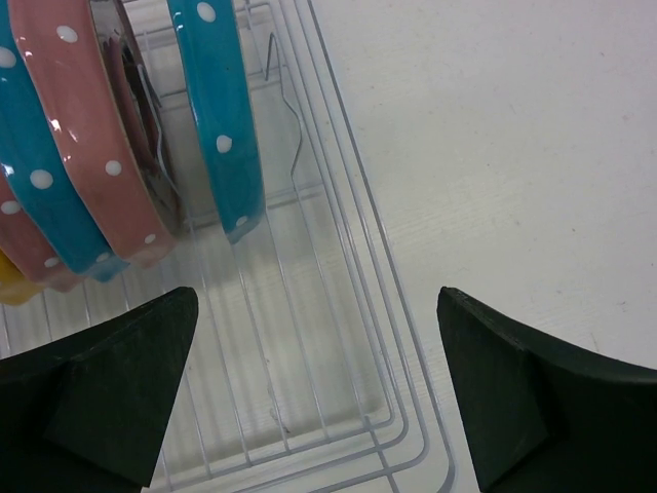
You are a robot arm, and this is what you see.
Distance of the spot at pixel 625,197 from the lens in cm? 34.4 cm
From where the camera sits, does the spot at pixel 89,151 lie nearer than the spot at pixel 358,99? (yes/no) yes
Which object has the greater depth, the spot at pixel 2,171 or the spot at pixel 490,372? the spot at pixel 2,171
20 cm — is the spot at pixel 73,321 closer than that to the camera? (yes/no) no
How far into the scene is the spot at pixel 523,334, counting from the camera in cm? 9.7 cm
